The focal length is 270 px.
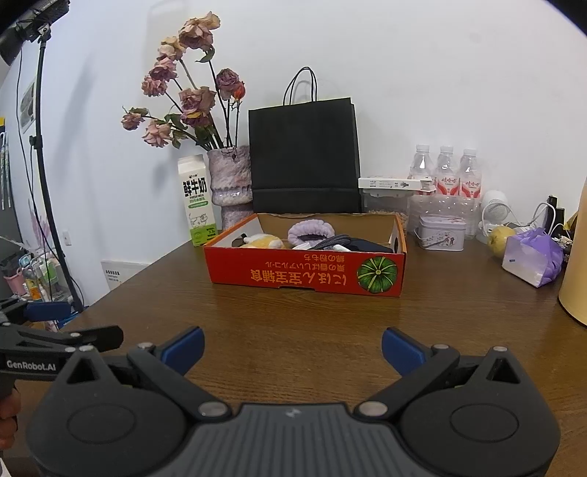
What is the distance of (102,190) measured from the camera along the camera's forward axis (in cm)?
96.5

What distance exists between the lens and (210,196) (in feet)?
2.18

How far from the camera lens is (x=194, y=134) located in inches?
25.83

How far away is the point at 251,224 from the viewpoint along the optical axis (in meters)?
0.61

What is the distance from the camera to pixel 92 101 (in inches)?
31.28

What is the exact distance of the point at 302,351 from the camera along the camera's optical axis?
0.999ft

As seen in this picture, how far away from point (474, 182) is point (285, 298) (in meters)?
0.52

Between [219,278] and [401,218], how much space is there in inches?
15.79

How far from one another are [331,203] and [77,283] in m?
1.72

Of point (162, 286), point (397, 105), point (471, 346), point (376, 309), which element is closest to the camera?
point (471, 346)

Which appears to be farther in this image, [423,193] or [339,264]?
[423,193]

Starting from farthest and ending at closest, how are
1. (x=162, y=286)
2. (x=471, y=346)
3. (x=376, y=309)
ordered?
(x=162, y=286) → (x=376, y=309) → (x=471, y=346)

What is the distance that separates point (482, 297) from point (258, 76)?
2.437 feet

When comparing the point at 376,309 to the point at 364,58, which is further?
the point at 364,58

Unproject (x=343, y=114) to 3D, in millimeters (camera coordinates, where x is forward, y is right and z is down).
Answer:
(501, 103, -313)

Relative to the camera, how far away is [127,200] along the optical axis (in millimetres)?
937

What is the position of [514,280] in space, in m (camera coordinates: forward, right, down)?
(0.383, 0.406, 0.029)

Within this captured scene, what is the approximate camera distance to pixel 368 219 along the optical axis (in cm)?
57.2

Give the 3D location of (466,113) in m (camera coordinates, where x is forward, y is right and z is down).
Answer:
(0.498, 0.425, -0.375)

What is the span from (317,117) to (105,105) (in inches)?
37.07

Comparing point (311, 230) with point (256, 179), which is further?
point (256, 179)

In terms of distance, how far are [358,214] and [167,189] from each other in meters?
0.66

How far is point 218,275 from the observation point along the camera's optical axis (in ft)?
1.53
